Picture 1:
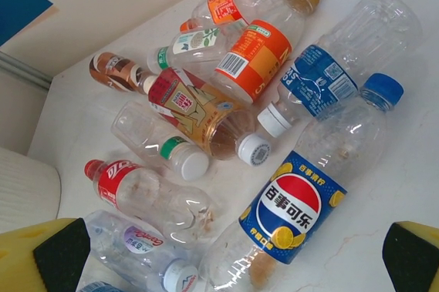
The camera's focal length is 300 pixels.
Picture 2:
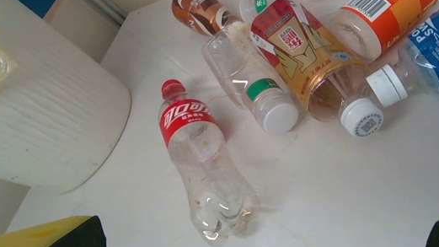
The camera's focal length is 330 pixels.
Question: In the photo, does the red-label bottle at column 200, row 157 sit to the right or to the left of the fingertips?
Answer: left

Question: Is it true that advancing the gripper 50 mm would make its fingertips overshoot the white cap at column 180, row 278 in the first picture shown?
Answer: no

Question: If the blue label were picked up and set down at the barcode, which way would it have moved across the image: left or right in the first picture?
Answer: left

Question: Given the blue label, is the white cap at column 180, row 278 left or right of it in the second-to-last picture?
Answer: left

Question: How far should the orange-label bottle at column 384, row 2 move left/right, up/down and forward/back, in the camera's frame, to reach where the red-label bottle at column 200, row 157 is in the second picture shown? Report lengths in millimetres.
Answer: 166 mm to the left, then 140 mm down, then 38 mm forward

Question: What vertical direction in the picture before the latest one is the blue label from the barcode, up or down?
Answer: down

